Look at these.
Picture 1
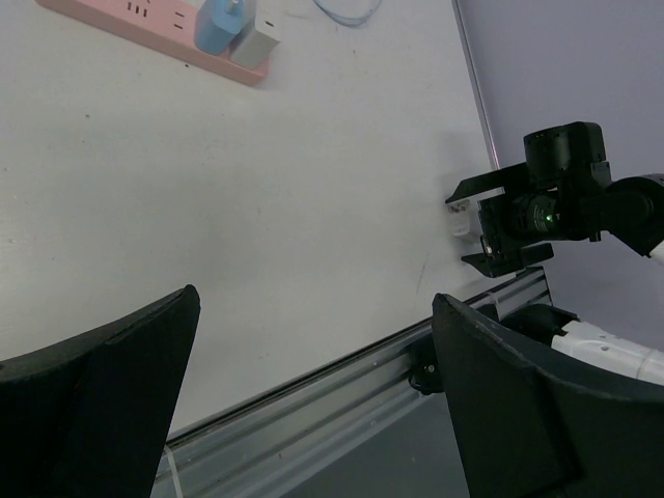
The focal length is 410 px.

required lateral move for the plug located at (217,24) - left
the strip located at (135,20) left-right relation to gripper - left
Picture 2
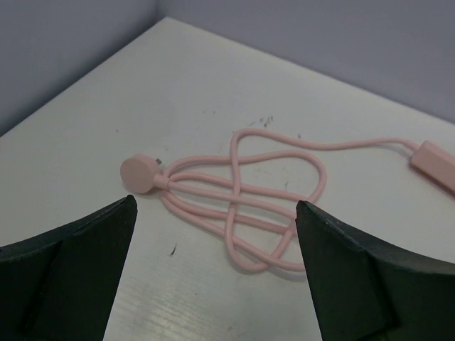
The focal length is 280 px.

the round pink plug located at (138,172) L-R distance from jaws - 8.0 cm to the left
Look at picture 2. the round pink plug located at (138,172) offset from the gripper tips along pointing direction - 8.8 cm
